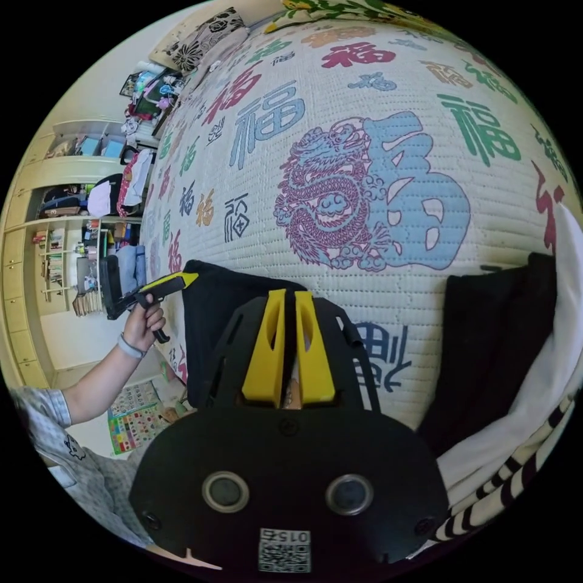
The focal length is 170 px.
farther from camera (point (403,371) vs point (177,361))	point (177,361)
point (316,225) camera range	13.3 cm
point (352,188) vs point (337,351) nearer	point (337,351)
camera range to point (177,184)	29.6 cm
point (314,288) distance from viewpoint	14.1 cm
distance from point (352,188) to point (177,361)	51.4 cm
